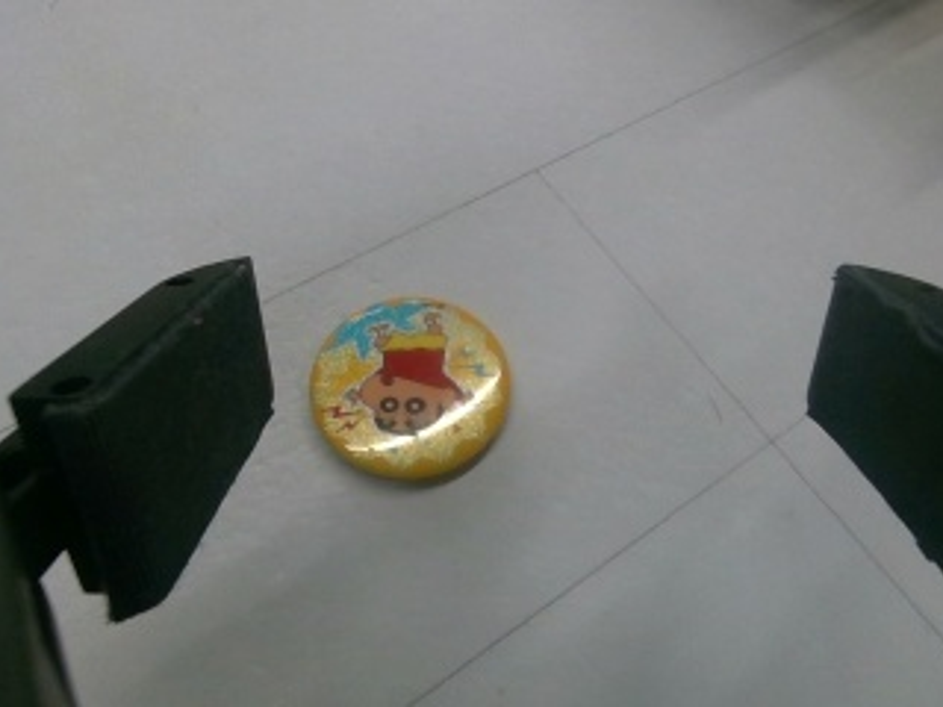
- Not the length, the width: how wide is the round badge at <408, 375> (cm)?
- 4.2 centimetres
